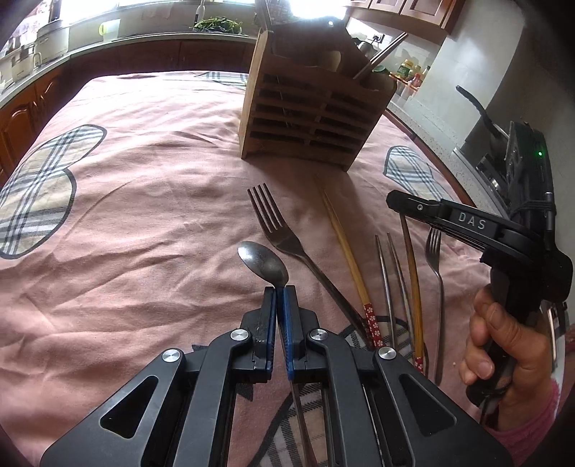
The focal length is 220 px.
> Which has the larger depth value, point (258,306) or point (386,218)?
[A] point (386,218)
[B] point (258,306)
[A] point (386,218)
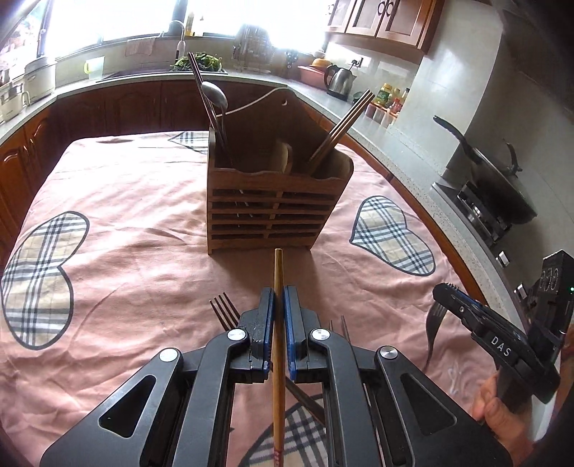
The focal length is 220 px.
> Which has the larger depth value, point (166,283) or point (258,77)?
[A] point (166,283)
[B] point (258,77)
[B] point (258,77)
